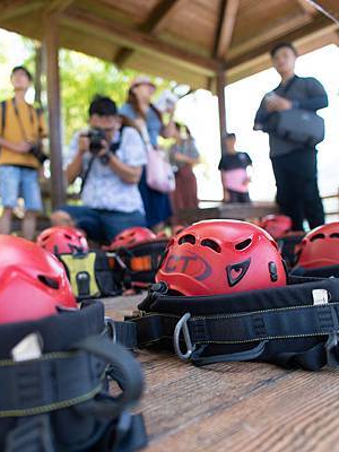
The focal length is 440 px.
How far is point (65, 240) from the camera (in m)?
3.170
